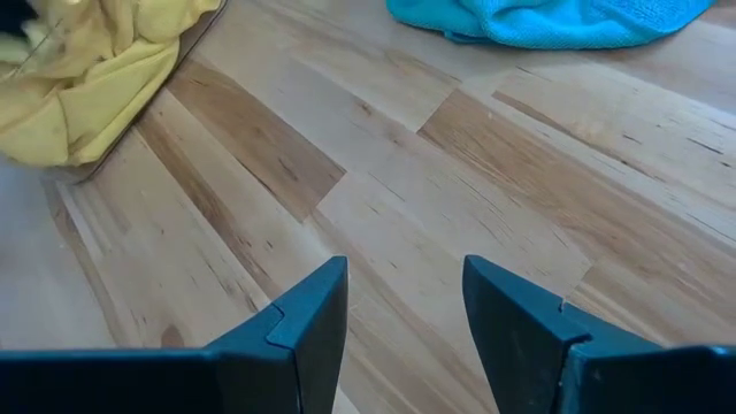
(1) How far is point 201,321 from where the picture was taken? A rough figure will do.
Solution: 0.23 m
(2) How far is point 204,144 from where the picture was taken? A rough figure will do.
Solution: 0.29 m
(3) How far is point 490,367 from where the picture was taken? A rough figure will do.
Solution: 0.09 m
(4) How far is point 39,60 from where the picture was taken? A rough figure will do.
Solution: 0.25 m
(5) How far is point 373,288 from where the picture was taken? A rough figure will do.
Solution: 0.20 m
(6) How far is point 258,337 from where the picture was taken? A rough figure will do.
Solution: 0.06 m
